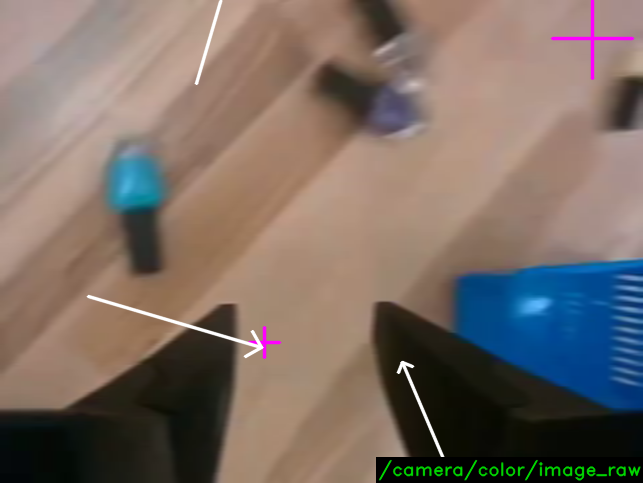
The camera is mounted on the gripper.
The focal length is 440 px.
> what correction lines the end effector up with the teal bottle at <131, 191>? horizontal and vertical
Left 7.4 cm, up 1.1 cm
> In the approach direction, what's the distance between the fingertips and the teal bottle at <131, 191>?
9.9 cm
